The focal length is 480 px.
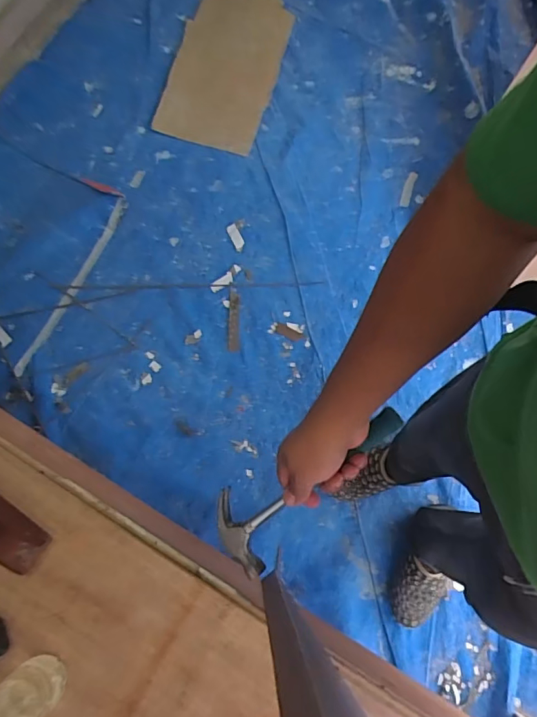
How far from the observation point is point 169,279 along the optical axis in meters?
1.31

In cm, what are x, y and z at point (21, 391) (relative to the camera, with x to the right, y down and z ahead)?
(-63.1, 8.3, 123.2)

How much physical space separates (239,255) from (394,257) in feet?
3.27

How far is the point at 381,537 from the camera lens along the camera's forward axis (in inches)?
45.20

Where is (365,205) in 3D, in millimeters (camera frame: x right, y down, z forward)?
(271, -428, 1345)

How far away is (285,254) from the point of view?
4.324 feet

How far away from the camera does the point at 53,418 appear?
1223 millimetres

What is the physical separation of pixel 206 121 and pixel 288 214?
1.569 feet

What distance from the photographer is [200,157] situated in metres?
1.40

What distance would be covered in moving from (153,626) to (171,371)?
0.77 metres

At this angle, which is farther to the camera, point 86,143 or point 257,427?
point 86,143

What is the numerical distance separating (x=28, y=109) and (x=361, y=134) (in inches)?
38.83

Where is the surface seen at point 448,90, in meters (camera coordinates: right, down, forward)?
(0.512, -0.762, 1.373)

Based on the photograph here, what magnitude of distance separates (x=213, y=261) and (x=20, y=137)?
69.2cm

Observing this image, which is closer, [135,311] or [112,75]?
[135,311]

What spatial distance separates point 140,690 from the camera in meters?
0.53

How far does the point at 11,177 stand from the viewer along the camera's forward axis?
4.474 feet

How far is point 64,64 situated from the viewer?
1.45m

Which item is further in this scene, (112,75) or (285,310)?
(112,75)

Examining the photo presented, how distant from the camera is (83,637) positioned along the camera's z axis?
1.770 feet

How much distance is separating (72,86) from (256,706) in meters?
1.61
